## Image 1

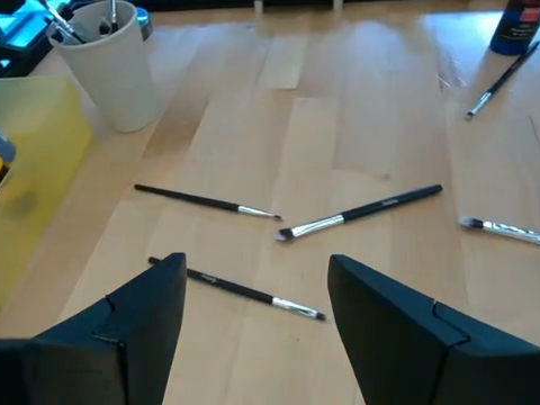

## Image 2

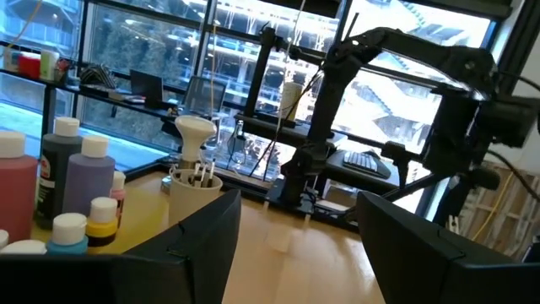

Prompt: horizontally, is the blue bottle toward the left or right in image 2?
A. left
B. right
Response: A

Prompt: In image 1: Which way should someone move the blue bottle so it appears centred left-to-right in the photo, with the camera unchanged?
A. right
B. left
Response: B

